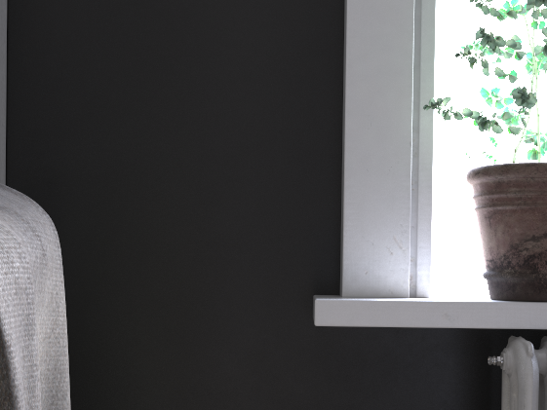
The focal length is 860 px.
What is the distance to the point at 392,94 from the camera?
7.57ft

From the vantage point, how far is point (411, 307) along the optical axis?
211 cm

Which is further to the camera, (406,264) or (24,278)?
(406,264)

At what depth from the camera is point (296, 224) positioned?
243cm

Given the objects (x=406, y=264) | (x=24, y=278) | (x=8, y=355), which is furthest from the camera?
(x=406, y=264)

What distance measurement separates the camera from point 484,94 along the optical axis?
7.84 ft

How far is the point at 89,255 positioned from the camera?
8.01 ft

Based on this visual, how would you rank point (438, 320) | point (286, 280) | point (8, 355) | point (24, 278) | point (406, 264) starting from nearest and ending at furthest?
1. point (8, 355)
2. point (24, 278)
3. point (438, 320)
4. point (406, 264)
5. point (286, 280)

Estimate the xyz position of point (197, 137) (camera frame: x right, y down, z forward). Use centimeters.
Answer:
(-21, -19, 246)

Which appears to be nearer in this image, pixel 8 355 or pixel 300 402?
pixel 8 355

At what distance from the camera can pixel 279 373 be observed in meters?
2.40

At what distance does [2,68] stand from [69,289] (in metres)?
0.63

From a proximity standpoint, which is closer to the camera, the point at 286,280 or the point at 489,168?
the point at 489,168

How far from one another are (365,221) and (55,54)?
3.22ft

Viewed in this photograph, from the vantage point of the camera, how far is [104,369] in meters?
2.42

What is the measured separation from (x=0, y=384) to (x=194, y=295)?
133 centimetres

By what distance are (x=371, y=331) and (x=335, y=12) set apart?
2.95ft

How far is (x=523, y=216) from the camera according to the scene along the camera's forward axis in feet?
6.93

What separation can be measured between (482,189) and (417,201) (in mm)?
190

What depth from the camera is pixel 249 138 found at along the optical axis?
2.45m

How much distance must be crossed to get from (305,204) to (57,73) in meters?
0.78

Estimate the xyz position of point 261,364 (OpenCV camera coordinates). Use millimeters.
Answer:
(-33, 449, 2405)

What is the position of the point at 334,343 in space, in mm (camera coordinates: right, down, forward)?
(172, 389, 2404)
